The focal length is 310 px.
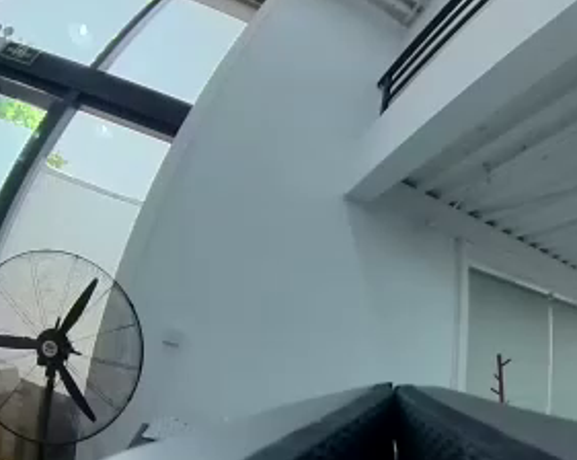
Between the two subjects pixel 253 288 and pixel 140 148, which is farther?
pixel 140 148

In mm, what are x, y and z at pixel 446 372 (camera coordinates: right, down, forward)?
(1204, 1181, 2126)

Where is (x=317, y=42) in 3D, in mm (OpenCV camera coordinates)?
(192, -1853, 2815)

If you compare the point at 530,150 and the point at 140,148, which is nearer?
the point at 530,150

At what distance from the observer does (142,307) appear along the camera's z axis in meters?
1.789

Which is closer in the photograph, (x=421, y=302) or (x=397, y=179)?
(x=397, y=179)

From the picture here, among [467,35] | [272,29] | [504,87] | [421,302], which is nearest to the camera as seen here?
[504,87]

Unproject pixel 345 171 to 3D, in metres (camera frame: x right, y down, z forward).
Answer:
(0.446, -0.473, 2.441)

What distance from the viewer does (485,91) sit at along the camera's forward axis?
3.595 ft

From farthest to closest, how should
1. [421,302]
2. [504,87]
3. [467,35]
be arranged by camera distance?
[421,302]
[467,35]
[504,87]

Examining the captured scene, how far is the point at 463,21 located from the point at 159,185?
2.449m

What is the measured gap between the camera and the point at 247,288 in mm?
1975

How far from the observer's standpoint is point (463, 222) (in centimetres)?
257.3

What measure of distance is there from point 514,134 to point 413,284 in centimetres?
137.4

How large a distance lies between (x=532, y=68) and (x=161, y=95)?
8.740ft

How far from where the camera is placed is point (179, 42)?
9.454 ft

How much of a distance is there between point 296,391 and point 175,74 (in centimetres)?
277.2

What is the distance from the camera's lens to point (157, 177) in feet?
6.666

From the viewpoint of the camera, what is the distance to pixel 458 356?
218.1cm

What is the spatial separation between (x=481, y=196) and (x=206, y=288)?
2.234 metres

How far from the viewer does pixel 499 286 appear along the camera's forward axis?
263.2 cm

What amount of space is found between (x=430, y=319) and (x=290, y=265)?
1207 mm

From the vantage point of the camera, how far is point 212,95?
231.8cm
